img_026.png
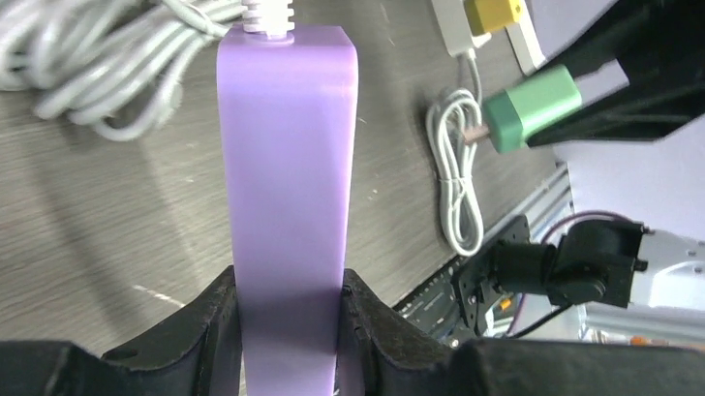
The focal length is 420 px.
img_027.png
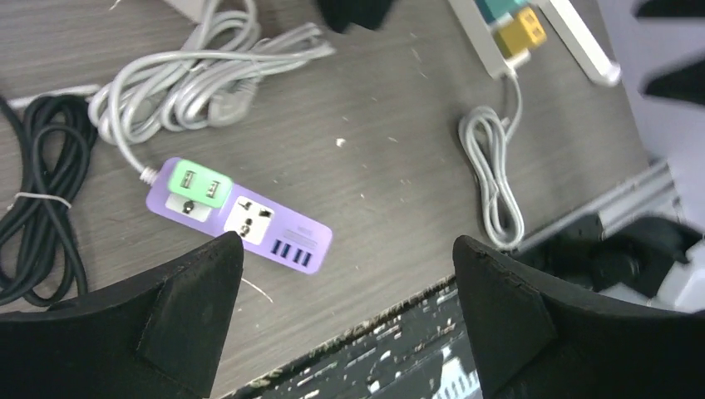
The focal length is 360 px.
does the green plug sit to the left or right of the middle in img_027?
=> left
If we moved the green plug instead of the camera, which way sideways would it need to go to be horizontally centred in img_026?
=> left
